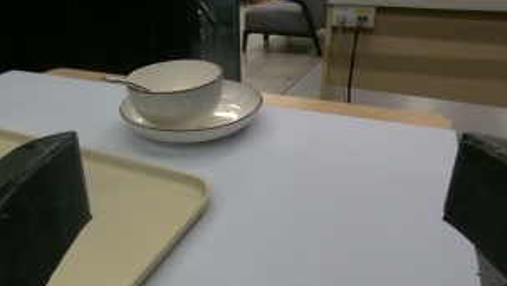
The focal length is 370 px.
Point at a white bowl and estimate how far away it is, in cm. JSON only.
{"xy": [180, 96], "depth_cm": 38.5}
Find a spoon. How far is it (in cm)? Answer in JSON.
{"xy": [143, 90], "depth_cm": 38.9}
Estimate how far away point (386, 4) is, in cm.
140.0
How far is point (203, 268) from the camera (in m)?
0.264
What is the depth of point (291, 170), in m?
0.376
